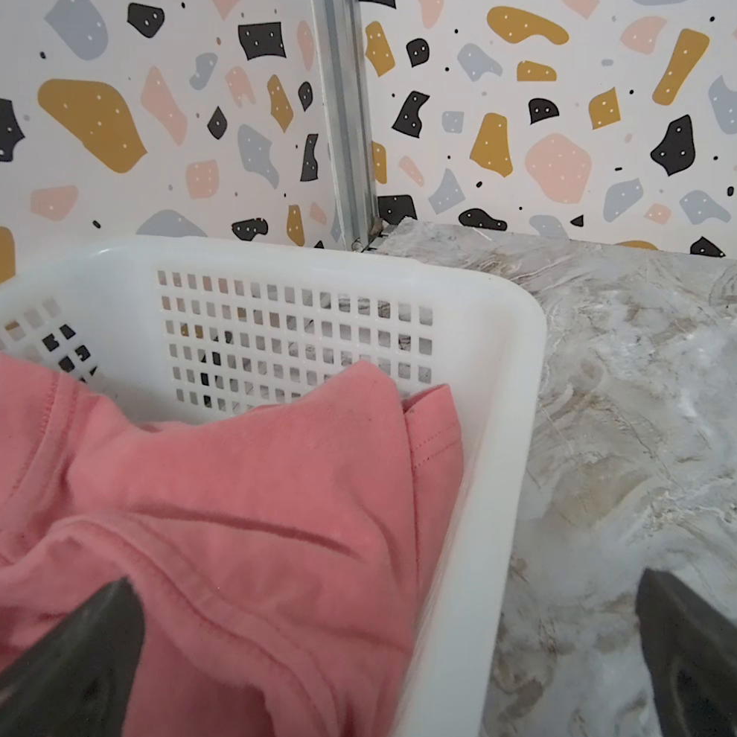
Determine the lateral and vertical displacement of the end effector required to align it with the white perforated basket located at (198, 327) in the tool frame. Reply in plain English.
The in-plane displacement from the gripper axis to the white perforated basket located at (198, 327) amounts to 10.7 cm to the left and 4.4 cm down.
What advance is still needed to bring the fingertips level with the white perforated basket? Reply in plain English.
The fingertips would draw even with the white perforated basket after a forward move of 19.5 cm.
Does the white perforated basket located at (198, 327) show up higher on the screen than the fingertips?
Yes.
